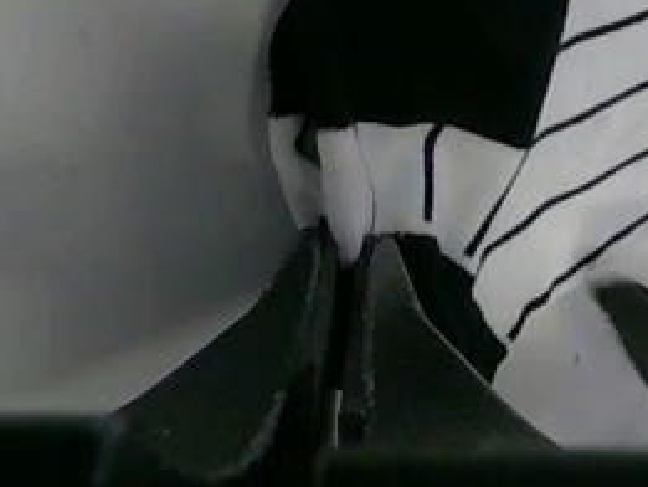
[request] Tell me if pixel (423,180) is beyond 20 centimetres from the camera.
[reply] no
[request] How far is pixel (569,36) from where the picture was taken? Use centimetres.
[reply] 17.3 centimetres
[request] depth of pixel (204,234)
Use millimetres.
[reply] 159 millimetres
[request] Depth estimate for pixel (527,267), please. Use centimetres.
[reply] 20.0 centimetres
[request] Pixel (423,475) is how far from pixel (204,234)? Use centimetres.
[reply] 12.7 centimetres
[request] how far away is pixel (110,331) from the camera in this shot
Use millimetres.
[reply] 160 millimetres
